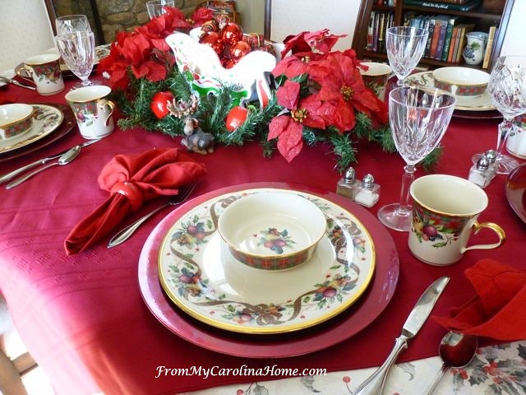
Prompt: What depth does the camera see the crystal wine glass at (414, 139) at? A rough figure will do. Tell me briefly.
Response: About 93cm.

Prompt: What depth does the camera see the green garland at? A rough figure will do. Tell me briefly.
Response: About 113cm.

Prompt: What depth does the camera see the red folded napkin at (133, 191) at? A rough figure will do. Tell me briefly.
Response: About 96cm.

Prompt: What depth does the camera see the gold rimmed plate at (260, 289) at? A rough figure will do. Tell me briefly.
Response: About 81cm.

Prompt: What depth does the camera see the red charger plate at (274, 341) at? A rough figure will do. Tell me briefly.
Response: About 75cm.

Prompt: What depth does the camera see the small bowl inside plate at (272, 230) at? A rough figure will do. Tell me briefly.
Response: About 90cm.

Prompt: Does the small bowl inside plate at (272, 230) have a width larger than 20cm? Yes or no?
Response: no

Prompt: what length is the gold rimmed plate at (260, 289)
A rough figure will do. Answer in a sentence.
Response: It comes to about 27cm.

